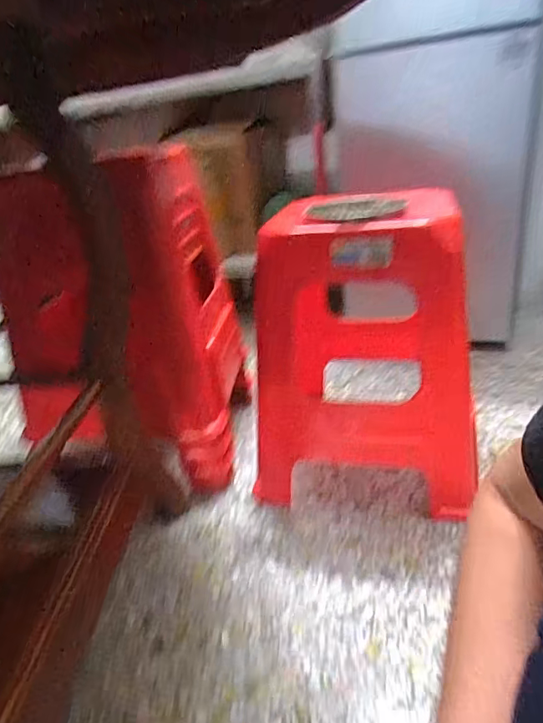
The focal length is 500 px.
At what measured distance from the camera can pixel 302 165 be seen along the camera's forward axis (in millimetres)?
1639

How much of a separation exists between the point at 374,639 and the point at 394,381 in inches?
24.56

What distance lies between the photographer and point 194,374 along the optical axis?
0.877 meters

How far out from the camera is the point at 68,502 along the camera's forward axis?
0.725 meters

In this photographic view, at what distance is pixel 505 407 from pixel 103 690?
85.5cm

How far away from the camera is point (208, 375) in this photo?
88.6 cm

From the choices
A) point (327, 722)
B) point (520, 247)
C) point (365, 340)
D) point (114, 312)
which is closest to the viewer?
point (327, 722)

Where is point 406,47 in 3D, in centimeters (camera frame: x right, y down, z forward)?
(26.1, -60.8, 96.7)

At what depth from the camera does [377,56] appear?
1008 millimetres

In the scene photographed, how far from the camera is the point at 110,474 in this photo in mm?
751

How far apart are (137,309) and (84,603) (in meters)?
0.435

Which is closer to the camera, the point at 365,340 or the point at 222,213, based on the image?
the point at 365,340

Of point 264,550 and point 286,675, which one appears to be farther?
point 264,550

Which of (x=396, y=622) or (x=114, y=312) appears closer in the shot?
(x=396, y=622)

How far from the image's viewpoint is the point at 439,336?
76.1 cm

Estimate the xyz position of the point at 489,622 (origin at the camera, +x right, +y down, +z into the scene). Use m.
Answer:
(0.133, 0.159, 0.305)

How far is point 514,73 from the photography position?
108.7cm

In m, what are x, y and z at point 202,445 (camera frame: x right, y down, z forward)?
(-0.114, 0.139, 0.826)

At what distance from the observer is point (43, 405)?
816 millimetres

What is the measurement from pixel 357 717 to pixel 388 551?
0.227 meters

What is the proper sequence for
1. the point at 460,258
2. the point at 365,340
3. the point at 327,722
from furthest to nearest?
the point at 365,340, the point at 460,258, the point at 327,722

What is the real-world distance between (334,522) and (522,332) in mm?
817

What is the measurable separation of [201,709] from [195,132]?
1348mm
